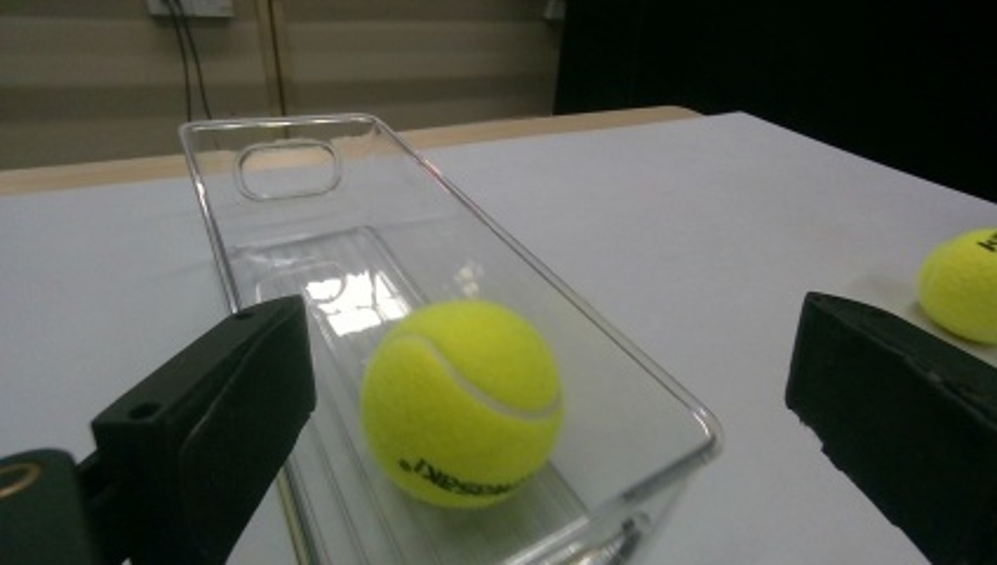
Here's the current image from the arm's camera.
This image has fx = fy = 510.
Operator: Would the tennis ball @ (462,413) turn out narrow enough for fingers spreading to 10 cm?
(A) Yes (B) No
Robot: A
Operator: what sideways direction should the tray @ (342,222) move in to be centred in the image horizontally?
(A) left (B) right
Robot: B
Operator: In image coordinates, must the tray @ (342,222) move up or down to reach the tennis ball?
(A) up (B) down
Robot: B
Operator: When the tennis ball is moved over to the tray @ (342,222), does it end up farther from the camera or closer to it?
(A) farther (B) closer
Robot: A
